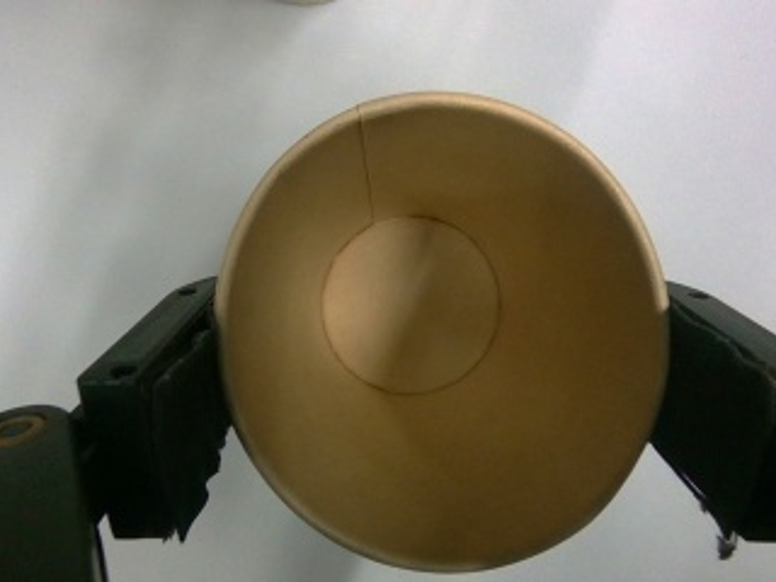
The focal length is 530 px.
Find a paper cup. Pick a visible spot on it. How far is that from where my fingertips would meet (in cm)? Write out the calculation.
Where the fingertips would meet: at (430, 326), depth ~ 11.4 cm
Paper cup: at (442, 328), depth ~ 15.7 cm
Forward = object depth - fingertip depth = 15.7 - 11.4 = 4.3 cm
Right of the fingertips ~ 0.7 cm
Down from the fingertips ~ 0.4 cm
Total distance = sqrt(forward**2 + right**2 + down**2) = sqrt(4.3**2 + 0.7**2 + 0.4**2) = 4.4 cm
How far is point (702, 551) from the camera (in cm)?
16.8
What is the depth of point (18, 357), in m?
0.163
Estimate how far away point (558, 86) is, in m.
0.162
